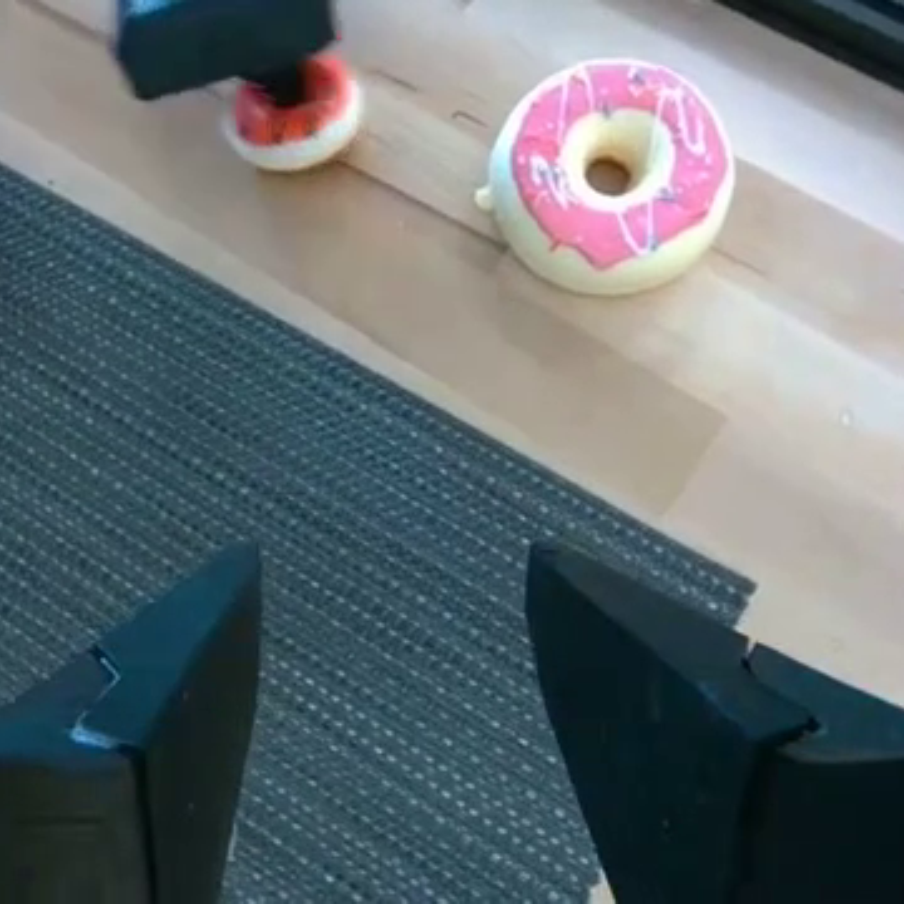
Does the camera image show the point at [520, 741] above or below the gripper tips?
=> Below.
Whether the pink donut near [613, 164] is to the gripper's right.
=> Yes.
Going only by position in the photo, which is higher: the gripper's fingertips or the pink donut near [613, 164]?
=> The pink donut near [613, 164].
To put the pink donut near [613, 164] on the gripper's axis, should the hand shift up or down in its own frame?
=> up
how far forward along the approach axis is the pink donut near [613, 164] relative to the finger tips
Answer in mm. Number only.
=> 218
